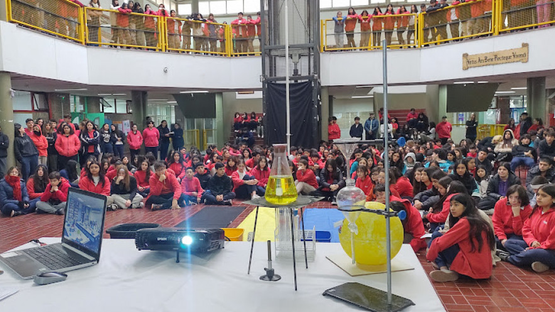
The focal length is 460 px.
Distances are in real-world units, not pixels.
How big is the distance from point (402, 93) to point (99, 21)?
13.5 m

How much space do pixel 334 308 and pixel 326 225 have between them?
4.23 m

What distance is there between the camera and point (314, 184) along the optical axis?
8.79 m

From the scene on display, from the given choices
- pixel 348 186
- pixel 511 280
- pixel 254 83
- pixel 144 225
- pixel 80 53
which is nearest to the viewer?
pixel 348 186

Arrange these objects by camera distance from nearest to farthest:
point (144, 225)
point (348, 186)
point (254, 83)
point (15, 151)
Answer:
point (348, 186), point (144, 225), point (15, 151), point (254, 83)

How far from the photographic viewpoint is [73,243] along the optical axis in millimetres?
2578

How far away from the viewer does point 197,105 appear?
19398mm

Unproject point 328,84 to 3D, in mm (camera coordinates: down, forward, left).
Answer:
(-2337, 14940, -1667)

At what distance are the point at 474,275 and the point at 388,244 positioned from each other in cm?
302

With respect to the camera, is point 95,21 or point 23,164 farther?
point 95,21

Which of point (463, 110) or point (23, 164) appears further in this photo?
point (463, 110)

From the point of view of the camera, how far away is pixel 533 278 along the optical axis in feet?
14.8

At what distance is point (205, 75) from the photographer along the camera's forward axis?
15.1 metres

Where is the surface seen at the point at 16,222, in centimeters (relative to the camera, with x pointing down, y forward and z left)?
(106, 718, 418)

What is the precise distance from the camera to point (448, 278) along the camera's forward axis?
14.5ft

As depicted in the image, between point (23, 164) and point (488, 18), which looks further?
point (488, 18)

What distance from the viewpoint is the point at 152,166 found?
10.8 m

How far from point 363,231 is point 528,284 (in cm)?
302

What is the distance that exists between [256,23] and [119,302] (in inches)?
553

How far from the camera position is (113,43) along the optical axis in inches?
520

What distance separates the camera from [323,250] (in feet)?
8.40

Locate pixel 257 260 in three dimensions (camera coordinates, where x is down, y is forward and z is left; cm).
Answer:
(54, 237, 10)

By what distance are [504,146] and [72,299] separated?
11.1m
